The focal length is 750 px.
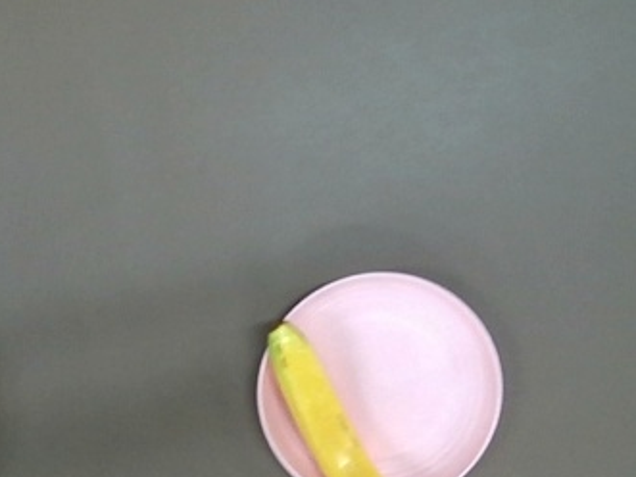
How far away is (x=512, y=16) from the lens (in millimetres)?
607

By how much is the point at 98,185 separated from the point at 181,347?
15.0 centimetres

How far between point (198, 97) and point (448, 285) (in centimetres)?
25.5

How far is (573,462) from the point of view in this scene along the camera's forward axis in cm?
63.4

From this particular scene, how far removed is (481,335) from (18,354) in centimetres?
38.6

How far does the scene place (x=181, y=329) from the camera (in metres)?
0.616

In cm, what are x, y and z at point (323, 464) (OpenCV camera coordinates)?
(0.4, 17.9, 58.0)

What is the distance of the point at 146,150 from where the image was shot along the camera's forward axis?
0.605m

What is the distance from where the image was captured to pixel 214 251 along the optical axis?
0.612 m

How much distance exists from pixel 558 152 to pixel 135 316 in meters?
0.371

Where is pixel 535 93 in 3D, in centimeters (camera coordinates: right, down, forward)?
(17.3, -11.5, 61.2)

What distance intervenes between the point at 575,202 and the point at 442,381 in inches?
7.13

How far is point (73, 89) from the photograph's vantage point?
23.61 inches

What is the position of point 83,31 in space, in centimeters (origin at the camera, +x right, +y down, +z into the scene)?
(-18.9, -16.6, 59.7)

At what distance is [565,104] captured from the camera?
2.013 feet

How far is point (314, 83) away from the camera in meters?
0.606

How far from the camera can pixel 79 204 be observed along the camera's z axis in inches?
23.86

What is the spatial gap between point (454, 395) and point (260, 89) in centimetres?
29.7
